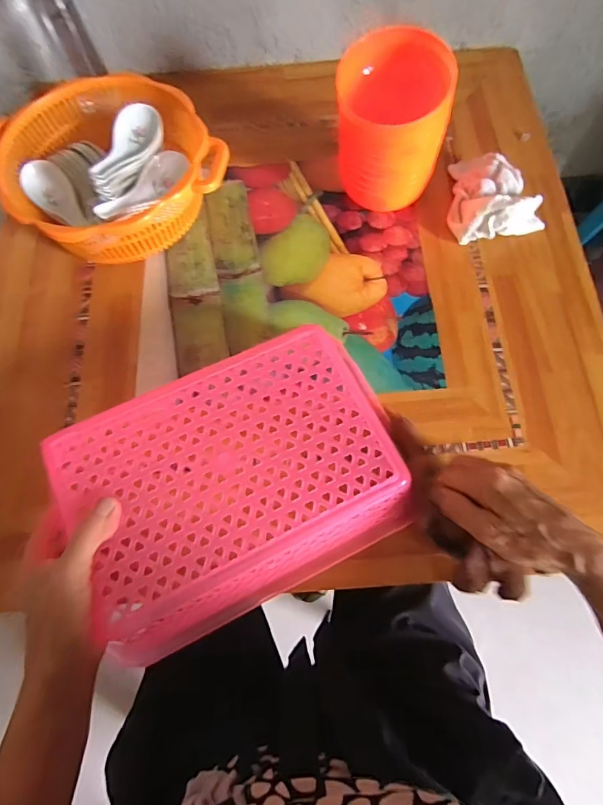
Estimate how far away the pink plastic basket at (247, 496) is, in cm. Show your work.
Endpoints: (64, 532), (376, 395)
Actual size ≈ 29.4 cm
Size in pixels = sqrt((376 - 64)^2 + (532 - 395)^2) = 341 px
Focal length ≈ 440 px
Depth = focal length * actual size / size in pixels = 440 * 29.4 / 341 = 37.9 cm
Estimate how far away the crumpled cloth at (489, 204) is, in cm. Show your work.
Endpoints: (447, 224), (544, 224)
Actual size ≈ 11.0 cm
Size in pixels = 544 - 447 = 97 px
Depth = focal length * actual size / size in pixels = 440 * 11.0 / 97 = 49.9 cm
